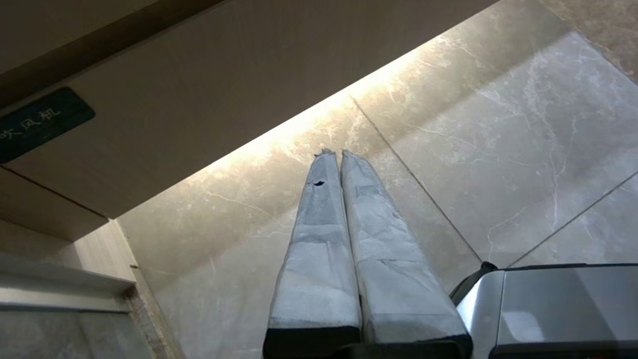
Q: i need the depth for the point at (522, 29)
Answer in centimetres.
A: It's about 94.1 centimetres away.
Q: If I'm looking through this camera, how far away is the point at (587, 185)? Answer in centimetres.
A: I'd say 79.7 centimetres.
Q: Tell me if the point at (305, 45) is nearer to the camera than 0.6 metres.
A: yes
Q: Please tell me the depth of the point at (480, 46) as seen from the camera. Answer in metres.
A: I'd say 0.920 metres.
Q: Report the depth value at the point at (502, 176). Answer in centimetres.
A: Depth: 80.0 centimetres.
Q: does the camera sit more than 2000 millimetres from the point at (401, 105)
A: no
